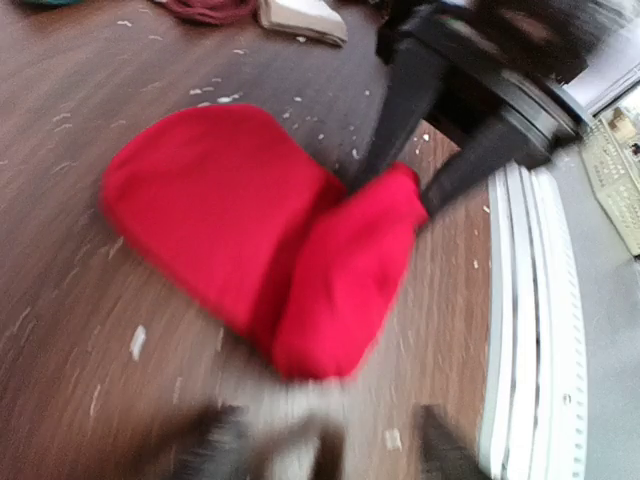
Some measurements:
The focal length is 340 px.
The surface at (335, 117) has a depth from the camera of 7 inches.
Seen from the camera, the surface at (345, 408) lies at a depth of 5 inches.
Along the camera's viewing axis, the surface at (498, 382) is 6 inches out.
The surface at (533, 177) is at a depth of 12 inches.
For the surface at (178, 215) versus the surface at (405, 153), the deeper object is the surface at (405, 153).
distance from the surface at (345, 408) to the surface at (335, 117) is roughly 6 inches
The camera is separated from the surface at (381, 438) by 5 inches.
